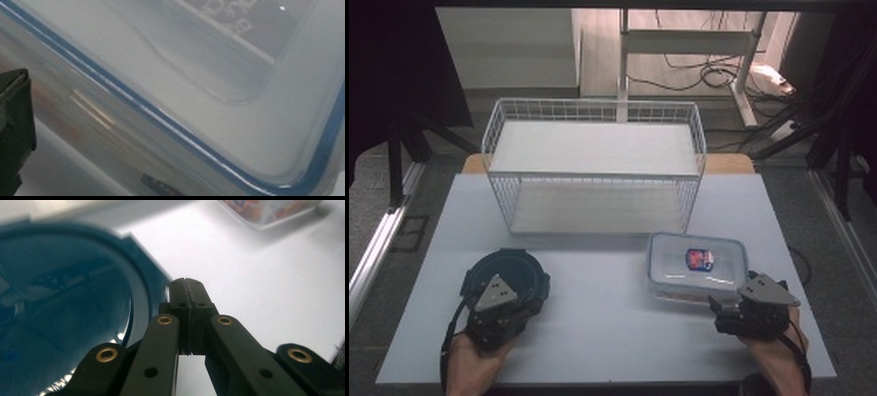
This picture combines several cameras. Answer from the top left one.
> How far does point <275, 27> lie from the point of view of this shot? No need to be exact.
13cm
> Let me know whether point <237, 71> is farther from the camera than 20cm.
no
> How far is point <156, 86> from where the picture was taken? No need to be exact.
11cm
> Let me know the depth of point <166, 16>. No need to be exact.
12cm
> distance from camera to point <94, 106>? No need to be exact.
11cm
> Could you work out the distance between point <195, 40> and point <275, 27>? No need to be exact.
3cm
